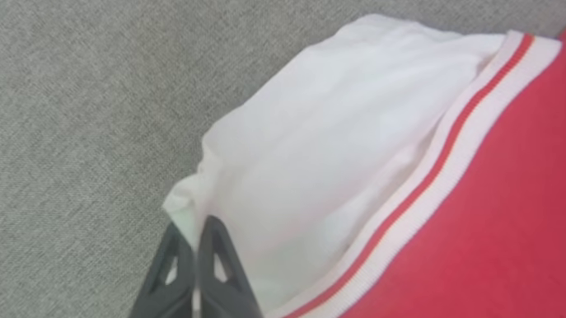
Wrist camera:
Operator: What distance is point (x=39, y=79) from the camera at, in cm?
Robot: approx. 16.6 cm
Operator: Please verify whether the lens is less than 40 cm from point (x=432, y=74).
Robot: yes
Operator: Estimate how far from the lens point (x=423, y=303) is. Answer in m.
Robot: approx. 0.174 m
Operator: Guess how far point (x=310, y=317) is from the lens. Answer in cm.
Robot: approx. 16.7 cm
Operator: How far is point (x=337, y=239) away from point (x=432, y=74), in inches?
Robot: approx. 3.0 in
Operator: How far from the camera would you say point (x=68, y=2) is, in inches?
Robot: approx. 6.8 in
